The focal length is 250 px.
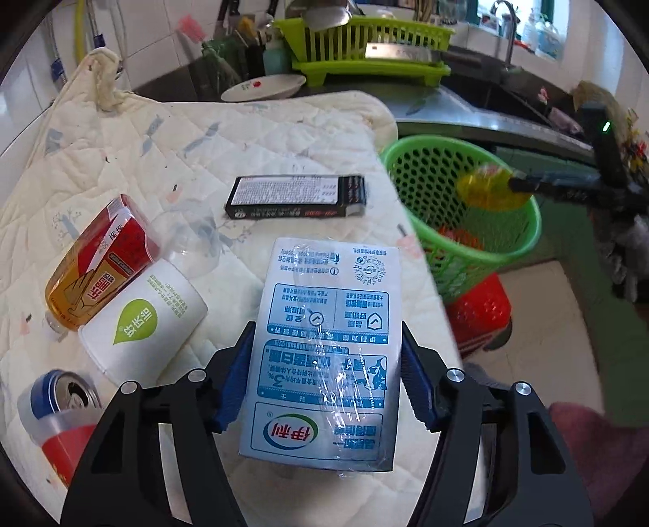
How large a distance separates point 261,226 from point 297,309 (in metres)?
0.132

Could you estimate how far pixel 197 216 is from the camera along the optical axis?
0.235m

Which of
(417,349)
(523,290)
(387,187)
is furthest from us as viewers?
(523,290)

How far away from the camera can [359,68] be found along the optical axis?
0.438 m

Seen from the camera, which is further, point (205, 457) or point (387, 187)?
point (387, 187)

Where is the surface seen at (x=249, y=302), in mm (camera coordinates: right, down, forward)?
(-58, 31, 181)

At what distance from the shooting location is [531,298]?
2.916ft

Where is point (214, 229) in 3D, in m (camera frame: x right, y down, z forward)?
(-0.107, -0.031, 0.223)

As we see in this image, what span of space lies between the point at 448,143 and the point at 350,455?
468mm

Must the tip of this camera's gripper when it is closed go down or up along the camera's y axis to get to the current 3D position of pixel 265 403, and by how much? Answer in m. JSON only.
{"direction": "down", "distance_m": 0.024}

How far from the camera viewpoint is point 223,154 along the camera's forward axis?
0.972 ft

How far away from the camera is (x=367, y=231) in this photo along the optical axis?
0.214 m

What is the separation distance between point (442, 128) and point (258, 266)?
1.316 ft

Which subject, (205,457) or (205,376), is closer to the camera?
(205,457)

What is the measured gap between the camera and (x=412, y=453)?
0.117 m

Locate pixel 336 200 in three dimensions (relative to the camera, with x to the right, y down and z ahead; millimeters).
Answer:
(8, -53, 209)

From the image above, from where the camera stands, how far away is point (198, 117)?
336 millimetres

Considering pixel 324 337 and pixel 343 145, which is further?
pixel 343 145

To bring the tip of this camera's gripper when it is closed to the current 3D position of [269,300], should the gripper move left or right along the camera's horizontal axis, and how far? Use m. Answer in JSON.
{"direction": "left", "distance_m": 0.026}

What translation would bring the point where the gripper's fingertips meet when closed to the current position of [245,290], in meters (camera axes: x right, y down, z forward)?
(-0.063, -0.012, 0.056)

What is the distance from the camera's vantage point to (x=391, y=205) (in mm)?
231

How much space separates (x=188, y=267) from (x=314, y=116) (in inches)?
11.27

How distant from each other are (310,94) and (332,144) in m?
0.254

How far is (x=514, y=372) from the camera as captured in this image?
0.717 m

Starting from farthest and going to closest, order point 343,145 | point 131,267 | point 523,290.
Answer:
1. point 523,290
2. point 343,145
3. point 131,267

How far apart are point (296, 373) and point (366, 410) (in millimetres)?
33

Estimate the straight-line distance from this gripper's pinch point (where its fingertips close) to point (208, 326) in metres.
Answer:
0.099
